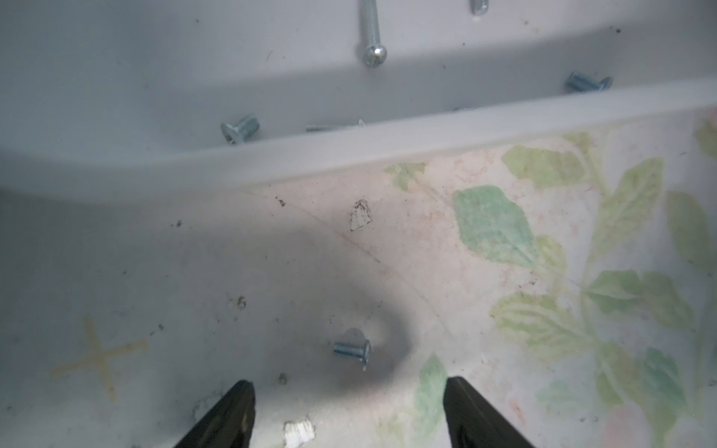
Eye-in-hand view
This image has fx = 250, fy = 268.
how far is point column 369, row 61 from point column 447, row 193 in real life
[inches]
It comes to 2.5 inches.
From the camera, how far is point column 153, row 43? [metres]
It's about 0.093 metres away.
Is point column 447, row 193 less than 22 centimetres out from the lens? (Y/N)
Y
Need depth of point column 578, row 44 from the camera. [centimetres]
It's 11.8 centimetres away.
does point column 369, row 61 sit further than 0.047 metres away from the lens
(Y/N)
Y
